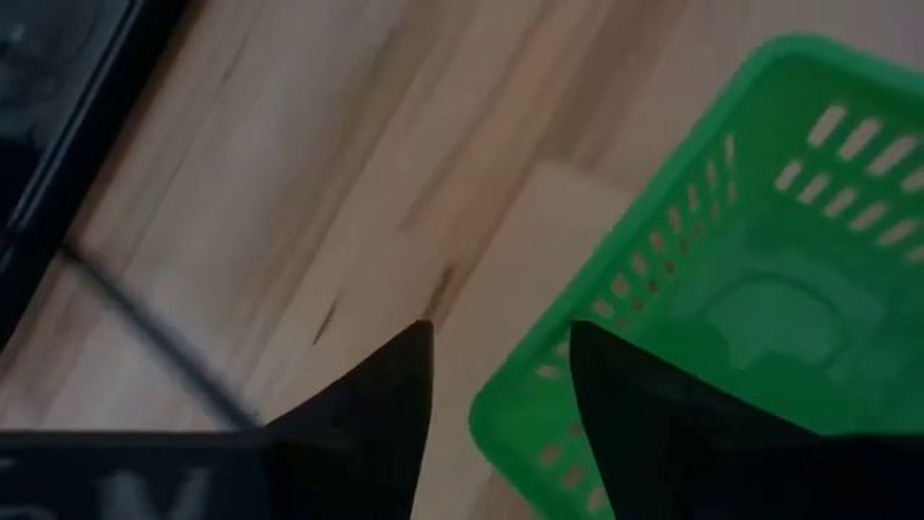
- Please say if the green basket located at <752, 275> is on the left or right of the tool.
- The green basket located at <752, 275> lies to the gripper's right.
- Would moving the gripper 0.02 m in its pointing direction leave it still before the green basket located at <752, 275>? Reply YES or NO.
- YES.
